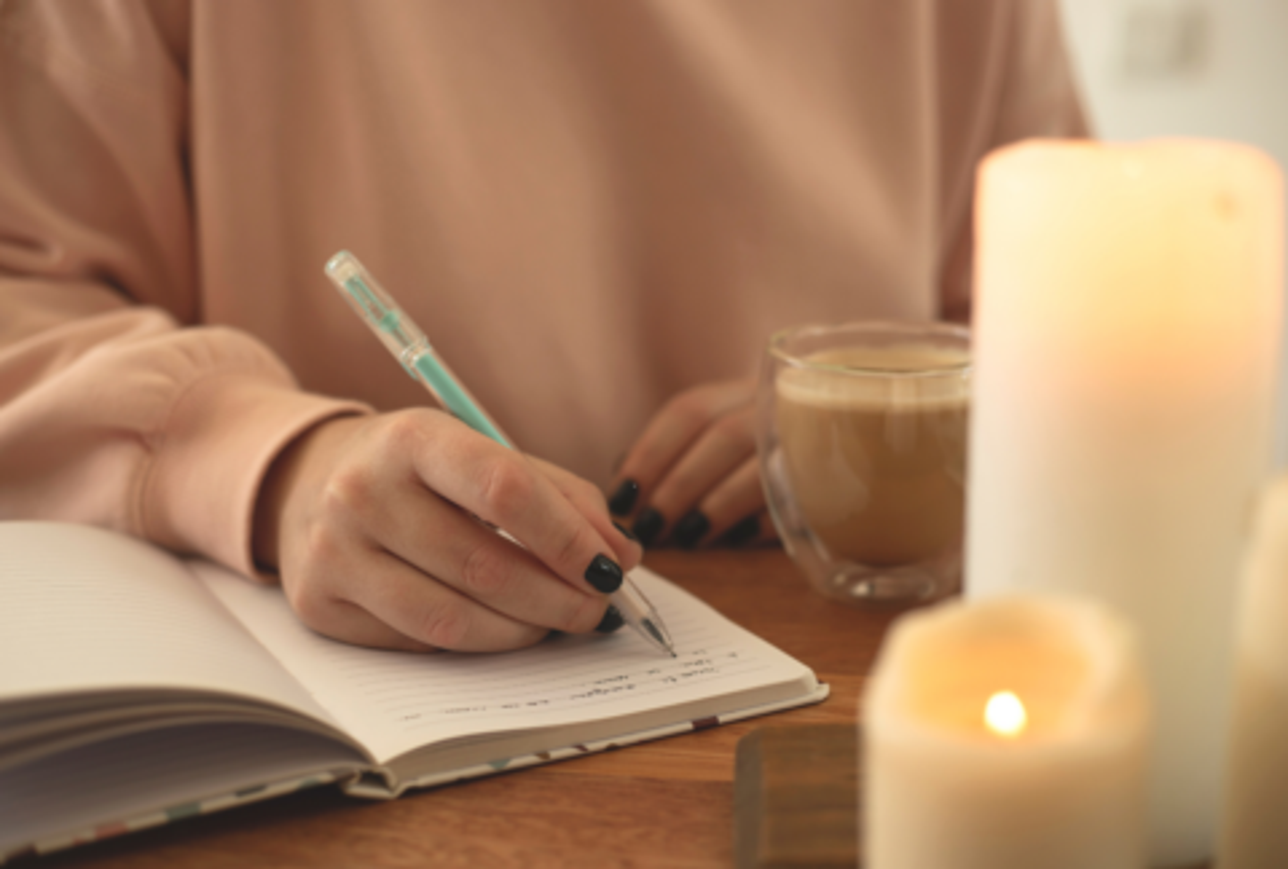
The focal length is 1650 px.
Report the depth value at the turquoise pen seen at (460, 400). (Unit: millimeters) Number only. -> 476
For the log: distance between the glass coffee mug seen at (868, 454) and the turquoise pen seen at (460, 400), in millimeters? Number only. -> 118
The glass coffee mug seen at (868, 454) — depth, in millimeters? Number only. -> 467
